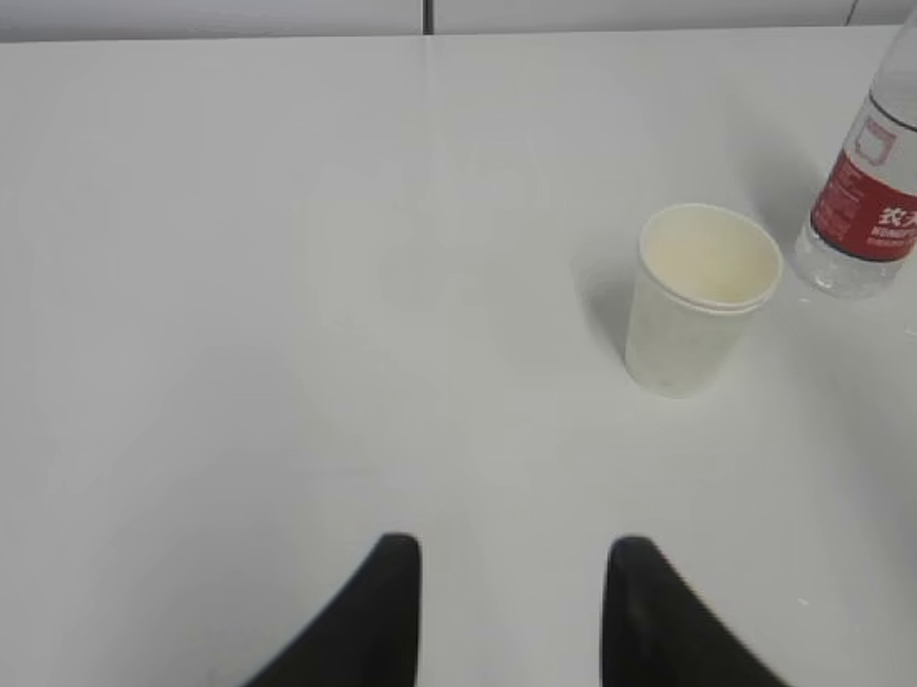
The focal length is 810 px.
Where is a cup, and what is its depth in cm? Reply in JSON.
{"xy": [709, 270], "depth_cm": 41.5}
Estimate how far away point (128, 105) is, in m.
0.584
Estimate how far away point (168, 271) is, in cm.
48.5
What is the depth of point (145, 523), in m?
0.384
